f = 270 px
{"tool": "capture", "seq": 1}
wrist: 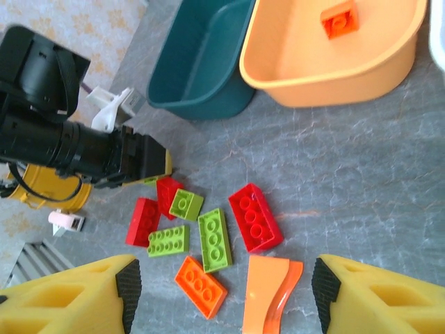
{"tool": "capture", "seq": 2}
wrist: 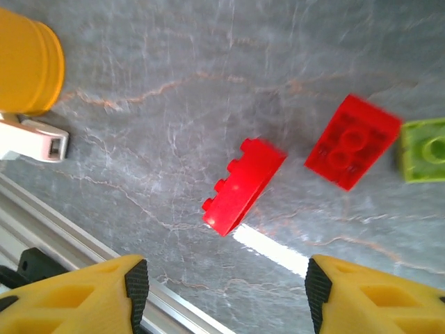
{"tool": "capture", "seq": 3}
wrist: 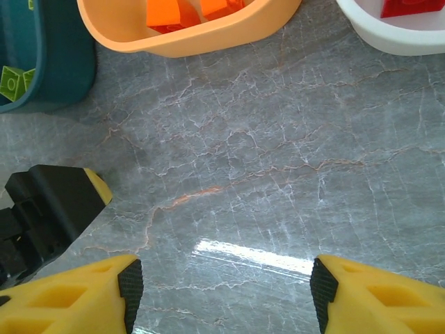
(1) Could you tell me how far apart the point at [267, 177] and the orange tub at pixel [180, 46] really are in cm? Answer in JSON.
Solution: {"estimate_cm": 11.4}
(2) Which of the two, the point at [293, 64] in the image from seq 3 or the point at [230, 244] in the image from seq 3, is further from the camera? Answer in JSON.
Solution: {"estimate": "point at [230, 244] in the image from seq 3"}
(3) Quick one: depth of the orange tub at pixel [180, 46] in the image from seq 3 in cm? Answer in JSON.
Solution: {"estimate_cm": 17.9}
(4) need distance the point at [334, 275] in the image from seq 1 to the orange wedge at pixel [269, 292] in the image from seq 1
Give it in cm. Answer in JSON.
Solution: {"estimate_cm": 16.1}
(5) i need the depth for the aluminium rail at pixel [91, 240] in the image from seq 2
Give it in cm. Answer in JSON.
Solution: {"estimate_cm": 25.7}
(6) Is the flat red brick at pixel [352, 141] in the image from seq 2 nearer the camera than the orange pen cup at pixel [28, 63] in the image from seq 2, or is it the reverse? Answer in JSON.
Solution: {"estimate": "flat red brick"}
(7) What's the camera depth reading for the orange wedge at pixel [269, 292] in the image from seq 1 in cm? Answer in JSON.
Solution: {"estimate_cm": 22.0}
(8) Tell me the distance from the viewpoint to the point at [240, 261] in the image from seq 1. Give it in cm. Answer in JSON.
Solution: {"estimate_cm": 28.2}
